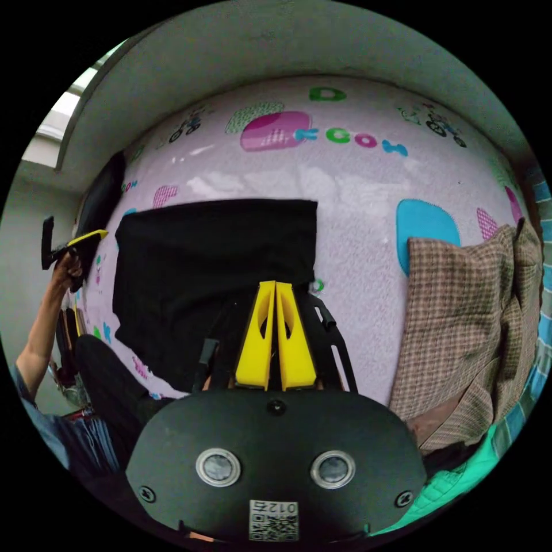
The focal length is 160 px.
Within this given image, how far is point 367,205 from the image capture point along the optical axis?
6.52 inches

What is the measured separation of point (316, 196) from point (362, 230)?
7.0cm

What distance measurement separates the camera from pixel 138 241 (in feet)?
0.830

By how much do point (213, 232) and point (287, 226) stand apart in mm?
104

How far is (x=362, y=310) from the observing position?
0.167 meters

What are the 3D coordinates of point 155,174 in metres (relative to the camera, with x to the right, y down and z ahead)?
(-0.287, -0.254, 0.270)

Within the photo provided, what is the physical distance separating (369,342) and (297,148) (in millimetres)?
280

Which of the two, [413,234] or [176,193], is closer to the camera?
[413,234]

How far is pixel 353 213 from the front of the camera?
0.558ft

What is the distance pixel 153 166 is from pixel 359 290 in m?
0.522

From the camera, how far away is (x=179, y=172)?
0.246 meters

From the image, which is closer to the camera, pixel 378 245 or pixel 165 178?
pixel 378 245

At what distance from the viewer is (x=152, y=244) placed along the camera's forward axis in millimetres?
241

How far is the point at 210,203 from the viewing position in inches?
8.25

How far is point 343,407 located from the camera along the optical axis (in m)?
0.042

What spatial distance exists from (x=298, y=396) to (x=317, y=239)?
16.6 centimetres

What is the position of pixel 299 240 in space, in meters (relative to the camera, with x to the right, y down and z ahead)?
(0.028, -0.047, 0.180)

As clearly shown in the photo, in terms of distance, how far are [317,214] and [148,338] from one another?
36.3 centimetres

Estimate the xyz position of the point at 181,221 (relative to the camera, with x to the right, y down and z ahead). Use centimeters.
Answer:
(-15.2, -9.6, 22.4)

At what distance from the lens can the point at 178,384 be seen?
0.748 ft

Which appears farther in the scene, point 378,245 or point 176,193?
point 176,193
